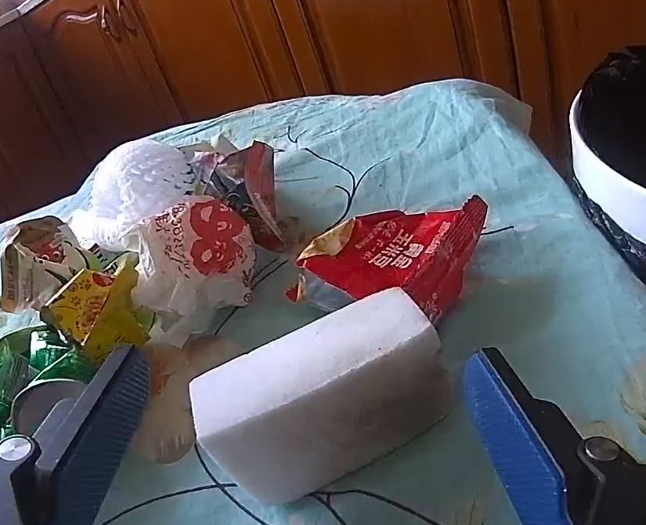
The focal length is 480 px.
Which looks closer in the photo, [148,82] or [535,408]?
[535,408]

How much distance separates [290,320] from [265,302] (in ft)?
0.075

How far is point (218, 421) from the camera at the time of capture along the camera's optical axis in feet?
0.448

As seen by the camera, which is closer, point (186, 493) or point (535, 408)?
point (535, 408)

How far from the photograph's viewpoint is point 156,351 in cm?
25.1

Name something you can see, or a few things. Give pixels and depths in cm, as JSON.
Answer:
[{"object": "white foam block", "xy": [322, 393], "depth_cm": 13.8}]

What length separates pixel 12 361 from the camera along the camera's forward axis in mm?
217

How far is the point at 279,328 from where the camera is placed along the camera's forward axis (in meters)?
0.238

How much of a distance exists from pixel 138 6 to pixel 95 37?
21.2 centimetres

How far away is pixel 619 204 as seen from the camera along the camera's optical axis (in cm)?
20.4

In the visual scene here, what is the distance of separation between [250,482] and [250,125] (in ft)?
1.799

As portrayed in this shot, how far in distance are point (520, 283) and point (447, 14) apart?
2.363 ft

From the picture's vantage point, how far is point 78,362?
0.658ft

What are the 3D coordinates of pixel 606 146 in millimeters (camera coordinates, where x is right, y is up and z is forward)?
(181, 69, 262)

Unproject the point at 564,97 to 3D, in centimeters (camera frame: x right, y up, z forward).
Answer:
(45.1, 29.4, 77.4)

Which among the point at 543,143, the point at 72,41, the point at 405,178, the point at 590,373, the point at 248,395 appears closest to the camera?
the point at 248,395

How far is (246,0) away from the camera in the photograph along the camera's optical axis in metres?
0.891

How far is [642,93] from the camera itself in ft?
0.896
